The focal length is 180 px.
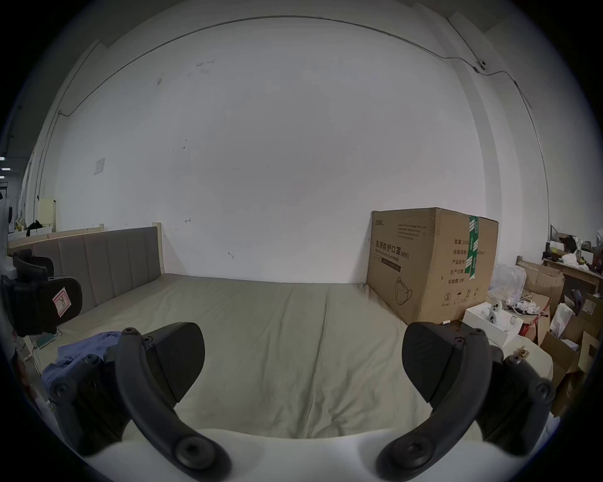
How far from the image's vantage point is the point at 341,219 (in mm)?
1114

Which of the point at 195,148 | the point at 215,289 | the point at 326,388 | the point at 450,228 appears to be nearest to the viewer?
the point at 326,388

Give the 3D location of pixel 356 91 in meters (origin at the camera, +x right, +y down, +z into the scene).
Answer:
(0.410, -1.119, 0.977)

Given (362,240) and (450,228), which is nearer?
(450,228)

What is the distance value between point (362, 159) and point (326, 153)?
24.8 centimetres

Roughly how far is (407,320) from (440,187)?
43.44 inches

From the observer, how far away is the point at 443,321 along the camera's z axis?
576 mm

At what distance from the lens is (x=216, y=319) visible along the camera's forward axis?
626 millimetres

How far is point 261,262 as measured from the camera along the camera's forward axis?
1.129 meters

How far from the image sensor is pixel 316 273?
1.152m

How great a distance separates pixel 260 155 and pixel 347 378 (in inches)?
47.08

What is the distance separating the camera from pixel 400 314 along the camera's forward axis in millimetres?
697

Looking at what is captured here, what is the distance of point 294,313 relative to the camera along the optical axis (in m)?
0.743

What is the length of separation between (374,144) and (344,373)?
4.184ft

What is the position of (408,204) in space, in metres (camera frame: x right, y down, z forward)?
(0.761, -0.261, 1.109)

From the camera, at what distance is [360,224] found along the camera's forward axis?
1.123 metres

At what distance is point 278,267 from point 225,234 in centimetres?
40.6

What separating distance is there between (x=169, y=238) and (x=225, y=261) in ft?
1.586

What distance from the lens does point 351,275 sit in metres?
1.166

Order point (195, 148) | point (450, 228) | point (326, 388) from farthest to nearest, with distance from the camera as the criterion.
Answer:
point (195, 148) → point (450, 228) → point (326, 388)

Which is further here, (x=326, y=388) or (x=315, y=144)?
(x=315, y=144)

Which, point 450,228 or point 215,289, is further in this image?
point 215,289

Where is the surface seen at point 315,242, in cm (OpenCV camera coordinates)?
(8.9, 0.9, 112.6)
